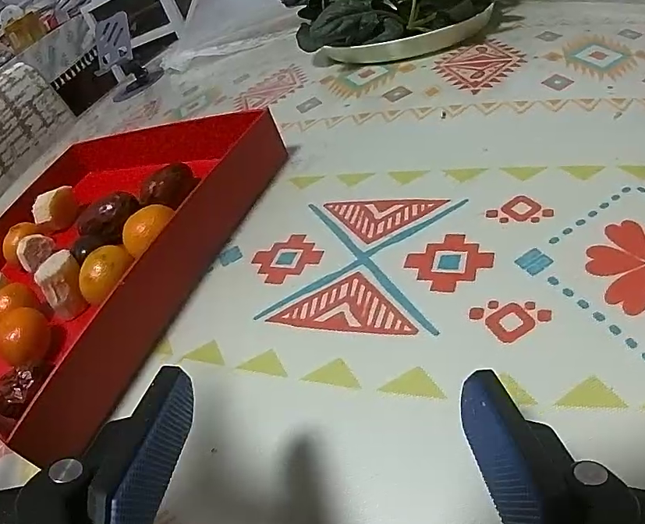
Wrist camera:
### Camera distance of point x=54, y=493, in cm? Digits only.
6.8

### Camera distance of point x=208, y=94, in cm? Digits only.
45.7

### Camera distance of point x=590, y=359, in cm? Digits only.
14.0

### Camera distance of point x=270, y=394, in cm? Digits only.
17.5

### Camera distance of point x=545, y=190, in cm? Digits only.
20.4

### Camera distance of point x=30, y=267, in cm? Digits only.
29.1

